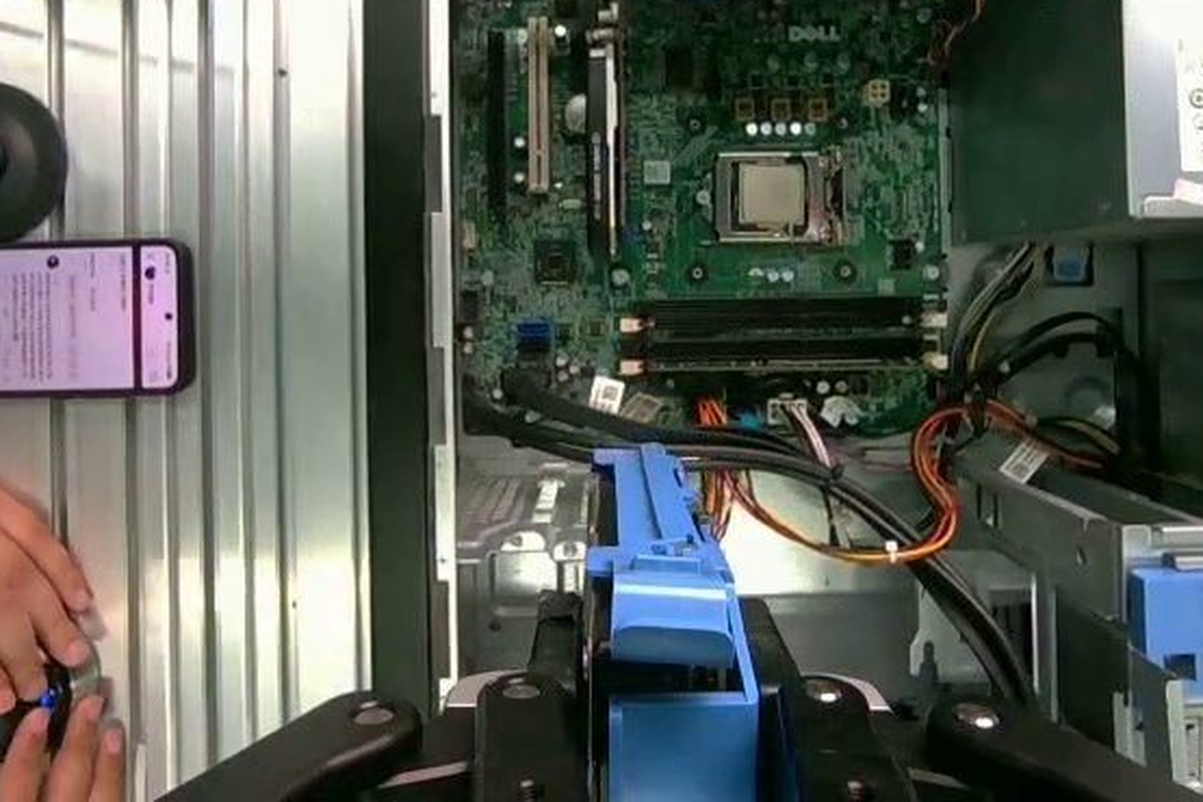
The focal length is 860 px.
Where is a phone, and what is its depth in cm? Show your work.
Position in the image: (33, 319)
Edge pixels: (51, 242), (53, 394)
Apparent size = √((53 − 51)² + (394 − 242)²) = 152 px
Actual size ≈ 7.7 cm
Distance = focal length × actual size / apparent size = 860 × 7.7 / 152 = 43.6 cm
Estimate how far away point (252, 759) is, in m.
0.093
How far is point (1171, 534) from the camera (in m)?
0.282
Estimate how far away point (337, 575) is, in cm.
44.3
